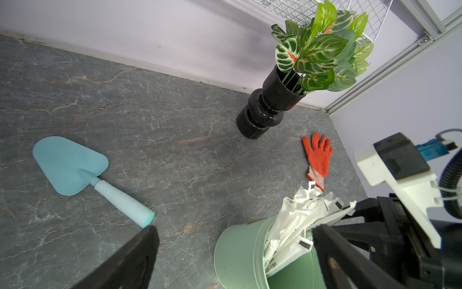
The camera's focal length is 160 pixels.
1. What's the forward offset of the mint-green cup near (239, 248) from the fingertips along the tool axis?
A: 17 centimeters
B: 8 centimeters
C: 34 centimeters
B
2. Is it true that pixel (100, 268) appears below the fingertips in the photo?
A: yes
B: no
A
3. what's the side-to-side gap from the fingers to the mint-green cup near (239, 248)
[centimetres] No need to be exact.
Right 1 centimeter
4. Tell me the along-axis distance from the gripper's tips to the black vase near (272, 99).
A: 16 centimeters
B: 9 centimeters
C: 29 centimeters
C
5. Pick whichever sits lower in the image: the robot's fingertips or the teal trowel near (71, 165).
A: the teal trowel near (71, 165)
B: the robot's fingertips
B
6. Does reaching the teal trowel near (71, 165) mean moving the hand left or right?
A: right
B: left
B
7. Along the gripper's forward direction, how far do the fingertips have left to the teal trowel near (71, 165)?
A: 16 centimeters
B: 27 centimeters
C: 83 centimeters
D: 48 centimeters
A
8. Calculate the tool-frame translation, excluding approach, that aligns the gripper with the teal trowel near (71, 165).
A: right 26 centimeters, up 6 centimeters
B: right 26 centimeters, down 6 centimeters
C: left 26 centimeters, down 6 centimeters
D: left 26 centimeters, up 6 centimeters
C
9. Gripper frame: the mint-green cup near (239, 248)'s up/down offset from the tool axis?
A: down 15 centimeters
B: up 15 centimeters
A
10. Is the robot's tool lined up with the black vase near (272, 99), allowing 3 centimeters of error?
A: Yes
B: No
B
